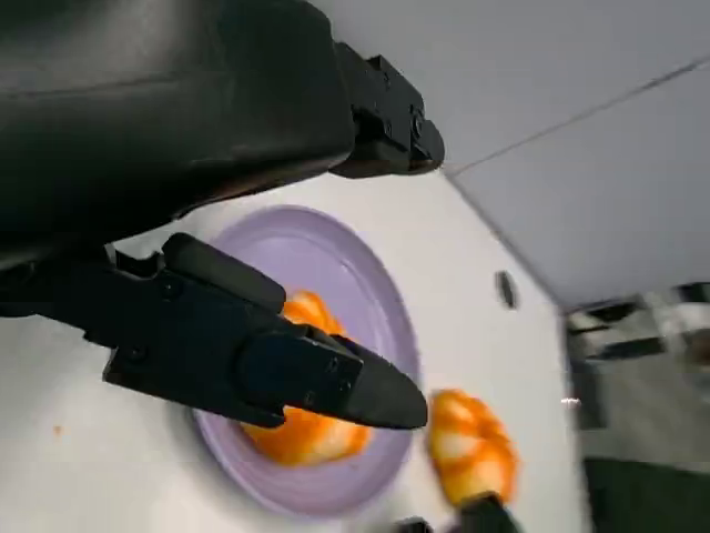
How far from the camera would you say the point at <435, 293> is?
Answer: 0.434 meters or so.
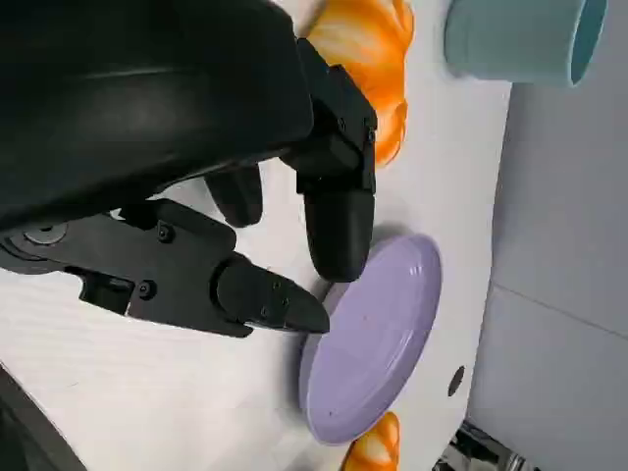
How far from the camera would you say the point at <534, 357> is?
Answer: 0.588 meters or so.
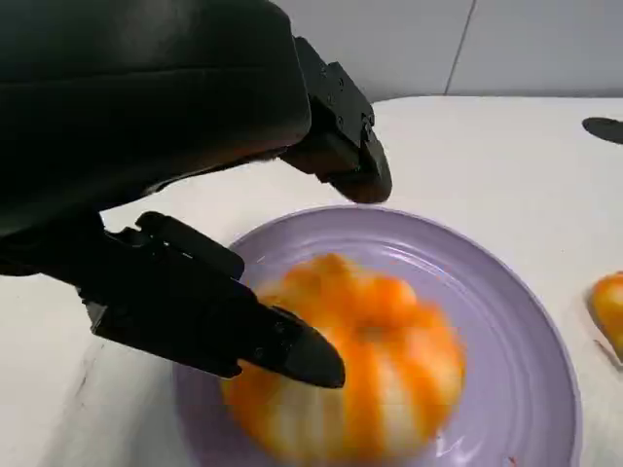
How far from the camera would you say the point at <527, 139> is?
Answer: 0.357 meters or so.
